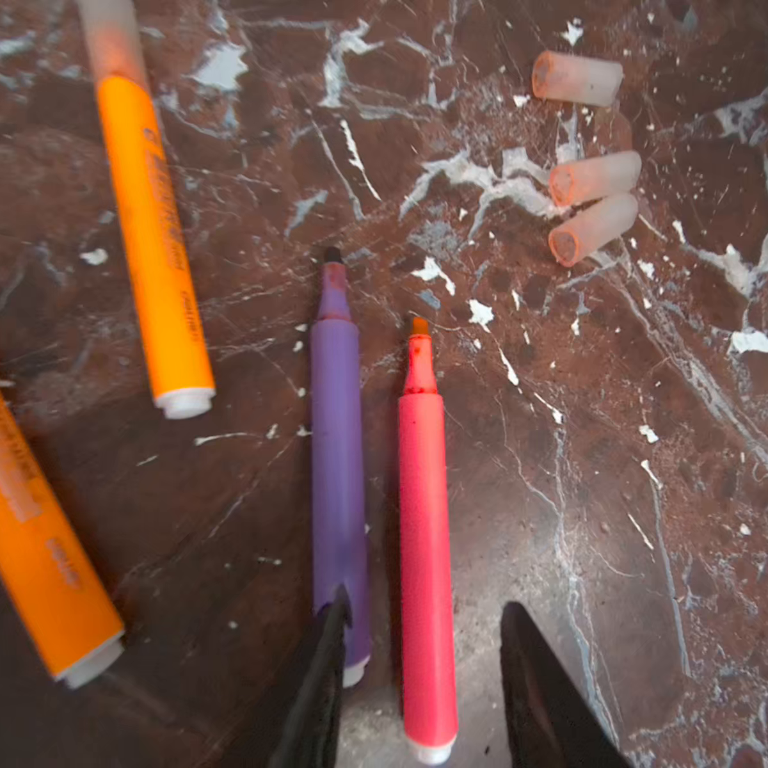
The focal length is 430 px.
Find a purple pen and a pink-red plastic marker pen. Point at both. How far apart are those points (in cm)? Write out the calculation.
Purple pen: pixel (338, 489), depth ~ 12.6 cm
Pink-red plastic marker pen: pixel (432, 724), depth ~ 12.3 cm
Difference across the image ~ 6.8 cm
Depth difference = 12.6 - 12.3 = 0.3 cm
Distance = sqrt(difference across the image**2 + depth difference**2) = sqrt(6.8**2 + 0.3**2) = 6.8 cm
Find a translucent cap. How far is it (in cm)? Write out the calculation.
Location: (112, 30)
Edge pixels: (88, 50), (139, 39)
Size in the image = sqrt((139 - 88)**2 + (50 - 39)**2) = 52 px
Actual size ~ 1.6 cm
Depth = focal length * actual size / size in the image = 430 * 1.6 / 52 = 13.2 cm
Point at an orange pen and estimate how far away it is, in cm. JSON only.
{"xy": [22, 526], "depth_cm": 10.7}
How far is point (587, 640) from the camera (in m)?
0.151
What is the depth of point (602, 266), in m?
0.182
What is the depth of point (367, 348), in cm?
14.9
